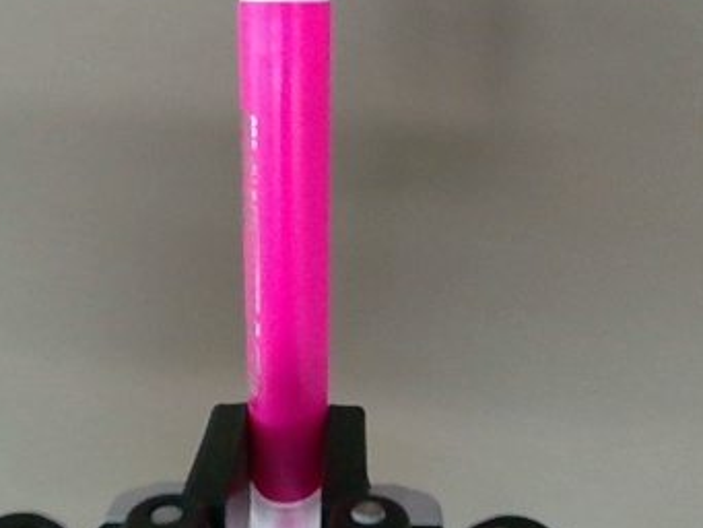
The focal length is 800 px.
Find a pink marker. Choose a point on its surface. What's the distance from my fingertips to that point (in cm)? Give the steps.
Where the fingertips would meet: pixel (286, 453), depth ≈ 16.4 cm
Pink marker: pixel (285, 13), depth ≈ 12.6 cm
Forward = object depth − fingertip depth = 12.6 − 16.4 = -3.8 cm
Right of the fingertips ≈ 0.2 cm
Down from the fingertips ≈ -8.4 cm
Total distance = √(forward² + right² + down²) = √((-3.8)² + 0.2² + (-8.4)²) = 9.2 cm
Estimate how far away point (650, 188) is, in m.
0.32
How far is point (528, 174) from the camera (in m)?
0.32
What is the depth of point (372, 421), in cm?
39.8
